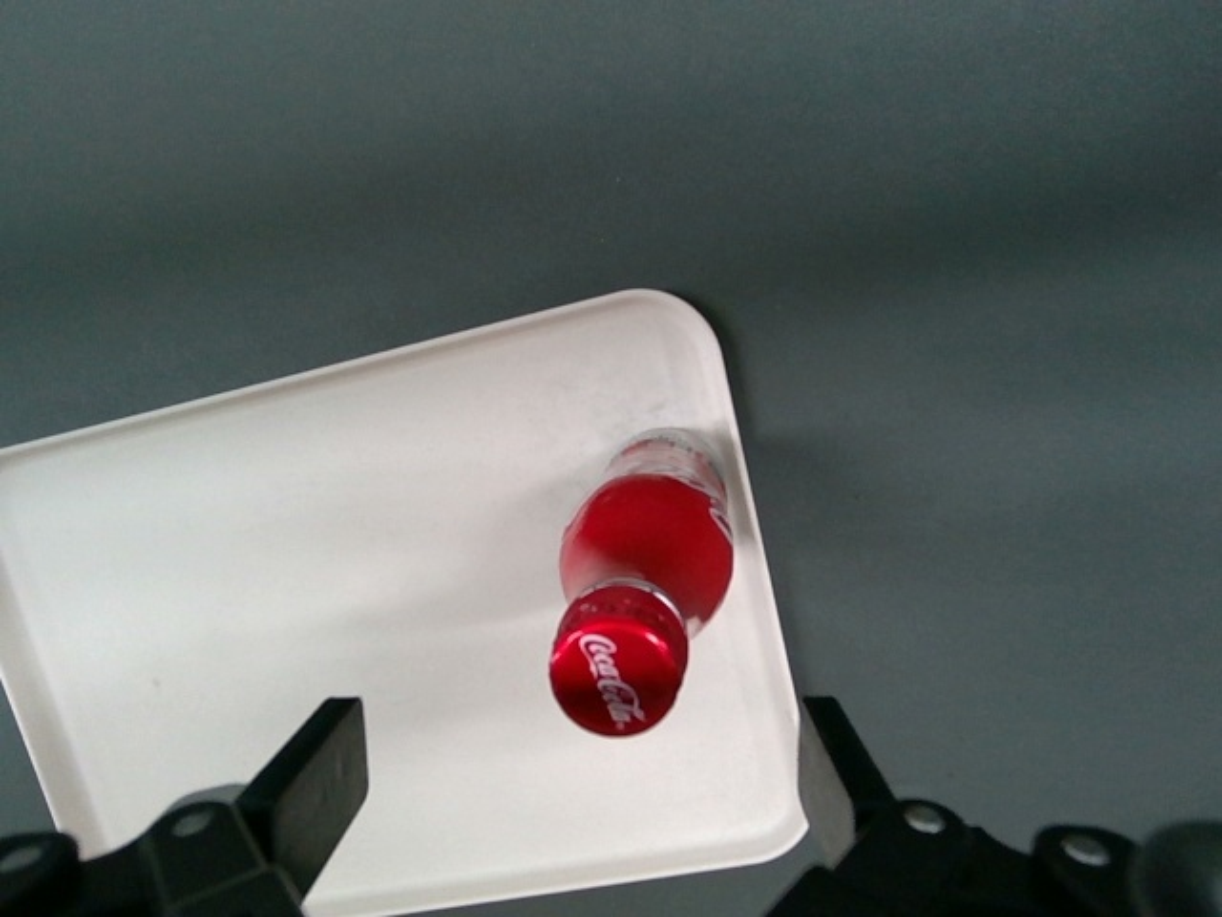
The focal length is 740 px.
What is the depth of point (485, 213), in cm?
30.6
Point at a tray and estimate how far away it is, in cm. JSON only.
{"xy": [287, 572], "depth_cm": 34.0}
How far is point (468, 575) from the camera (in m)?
0.333
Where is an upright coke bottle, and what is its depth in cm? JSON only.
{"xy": [644, 554], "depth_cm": 20.5}
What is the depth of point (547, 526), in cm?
32.6
